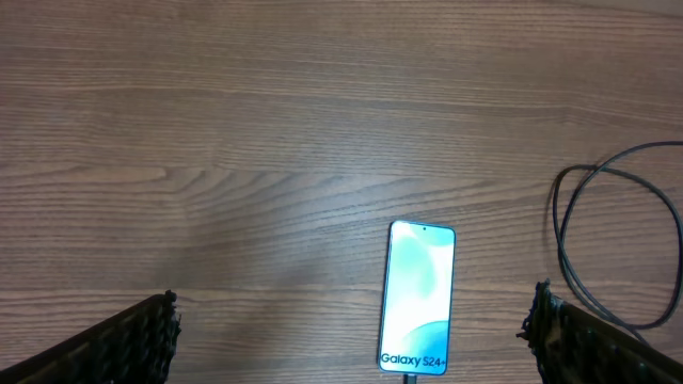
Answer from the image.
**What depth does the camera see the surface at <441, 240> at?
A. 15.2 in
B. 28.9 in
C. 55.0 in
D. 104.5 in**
A

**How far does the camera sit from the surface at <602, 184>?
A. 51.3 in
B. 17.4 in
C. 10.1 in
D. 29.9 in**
B

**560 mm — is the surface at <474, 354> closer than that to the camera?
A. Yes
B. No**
A

